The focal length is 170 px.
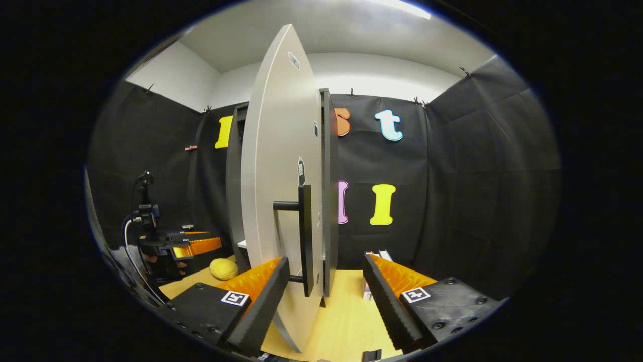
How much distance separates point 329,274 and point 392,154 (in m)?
0.835

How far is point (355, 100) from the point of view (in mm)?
964

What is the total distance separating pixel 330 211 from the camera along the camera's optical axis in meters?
0.446

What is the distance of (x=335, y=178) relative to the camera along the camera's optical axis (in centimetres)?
53.6

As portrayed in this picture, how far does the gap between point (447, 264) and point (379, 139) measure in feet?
3.133

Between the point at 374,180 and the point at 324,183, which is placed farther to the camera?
the point at 374,180

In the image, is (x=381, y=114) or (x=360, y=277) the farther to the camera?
(x=381, y=114)

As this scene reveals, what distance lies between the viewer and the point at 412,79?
0.999m

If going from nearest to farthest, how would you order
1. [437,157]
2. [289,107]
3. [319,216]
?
1. [289,107]
2. [319,216]
3. [437,157]

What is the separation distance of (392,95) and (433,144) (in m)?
0.527

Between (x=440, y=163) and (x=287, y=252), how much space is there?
39.55 inches

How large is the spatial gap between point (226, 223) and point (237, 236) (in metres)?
0.548

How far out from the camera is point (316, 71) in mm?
1053

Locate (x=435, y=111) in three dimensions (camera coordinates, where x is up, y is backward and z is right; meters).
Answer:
(0.569, -0.795, 0.766)

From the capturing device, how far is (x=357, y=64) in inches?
41.33

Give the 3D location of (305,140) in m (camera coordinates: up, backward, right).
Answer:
(0.088, -0.268, -0.032)

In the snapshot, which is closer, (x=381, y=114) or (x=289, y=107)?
(x=289, y=107)

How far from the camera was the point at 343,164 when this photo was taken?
3.118 feet

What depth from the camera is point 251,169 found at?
0.389 ft

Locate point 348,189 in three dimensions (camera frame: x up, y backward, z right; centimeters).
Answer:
(-3.3, -95.0, 15.2)

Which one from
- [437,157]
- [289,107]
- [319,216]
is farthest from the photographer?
[437,157]

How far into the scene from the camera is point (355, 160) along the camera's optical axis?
0.947m

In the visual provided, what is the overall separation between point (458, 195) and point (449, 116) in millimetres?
529
